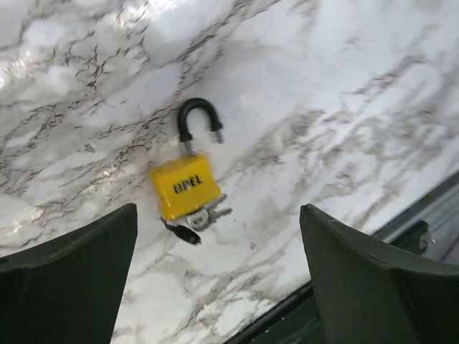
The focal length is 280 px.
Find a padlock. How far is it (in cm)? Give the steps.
Location: (188, 193)
Edges: (180, 106), (195, 243)
Apparent size = sqrt((195 - 180)^2 + (243 - 106)^2) = 138 px
Actual size ≈ 10.8 cm
Distance = focal length * actual size / apparent size = 280 * 10.8 / 138 = 21.9 cm
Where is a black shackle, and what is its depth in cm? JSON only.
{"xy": [195, 103], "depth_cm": 20.6}
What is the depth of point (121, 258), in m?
0.125
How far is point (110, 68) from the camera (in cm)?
18.2
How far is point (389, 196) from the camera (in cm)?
37.3
